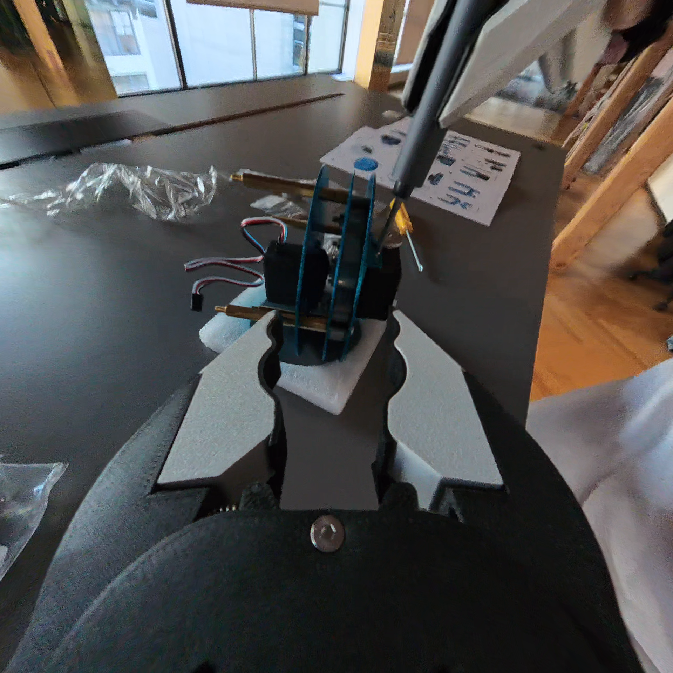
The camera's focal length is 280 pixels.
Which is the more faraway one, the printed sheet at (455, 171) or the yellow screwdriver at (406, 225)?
The printed sheet.

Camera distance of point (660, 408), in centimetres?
Roughly 23.9 cm.

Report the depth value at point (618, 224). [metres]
Roughly 3.453 m.

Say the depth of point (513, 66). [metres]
Roughly 0.101 m.

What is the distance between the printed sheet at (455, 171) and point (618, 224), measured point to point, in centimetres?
Roughly 452.4 cm.

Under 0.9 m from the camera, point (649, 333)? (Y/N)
N.

